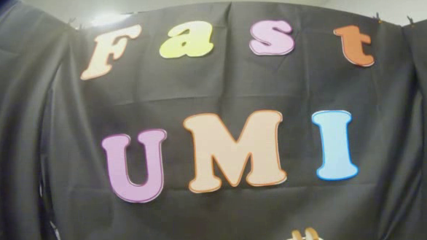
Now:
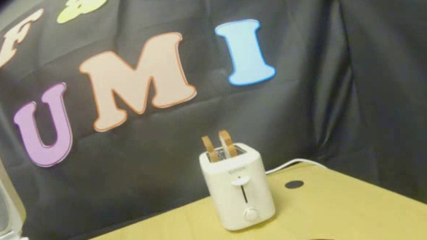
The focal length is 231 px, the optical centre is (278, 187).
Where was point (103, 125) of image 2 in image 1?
[197, 186]
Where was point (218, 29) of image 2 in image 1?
[314, 116]
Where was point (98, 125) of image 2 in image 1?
[193, 186]
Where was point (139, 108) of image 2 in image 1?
[234, 181]
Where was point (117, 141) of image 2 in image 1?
[205, 202]
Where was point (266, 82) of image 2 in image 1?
[348, 180]
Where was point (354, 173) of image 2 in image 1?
out of view
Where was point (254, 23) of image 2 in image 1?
[347, 116]
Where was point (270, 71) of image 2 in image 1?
[354, 171]
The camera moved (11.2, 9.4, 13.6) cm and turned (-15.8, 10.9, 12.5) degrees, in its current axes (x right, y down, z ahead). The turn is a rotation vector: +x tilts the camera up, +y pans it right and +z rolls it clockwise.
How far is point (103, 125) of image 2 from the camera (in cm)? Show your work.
Same point in image 1: (197, 186)
Lens distortion: too large to triangulate
Estimated depth ≈ 56.5 cm
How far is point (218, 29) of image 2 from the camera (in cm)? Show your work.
Same point in image 1: (314, 116)
Lens distortion: too large to triangulate
Estimated depth ≈ 62.0 cm
